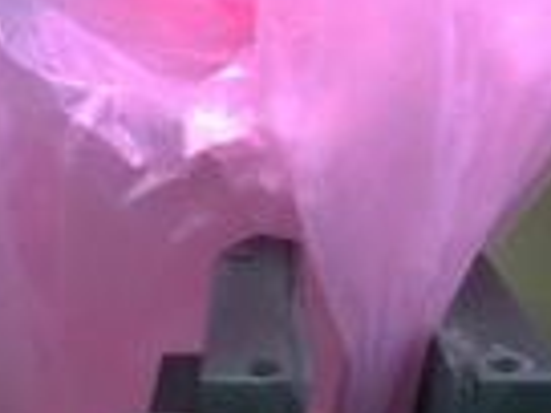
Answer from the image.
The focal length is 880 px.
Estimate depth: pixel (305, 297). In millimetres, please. Roughly 92 millimetres from the viewpoint.
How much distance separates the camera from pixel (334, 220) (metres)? I'd say 0.090 metres.
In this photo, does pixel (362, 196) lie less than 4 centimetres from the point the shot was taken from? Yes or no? no
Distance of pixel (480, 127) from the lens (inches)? It's roughly 3.4 inches from the lens.
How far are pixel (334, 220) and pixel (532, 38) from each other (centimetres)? My estimate is 2.6 centimetres.
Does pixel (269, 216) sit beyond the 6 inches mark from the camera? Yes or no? no
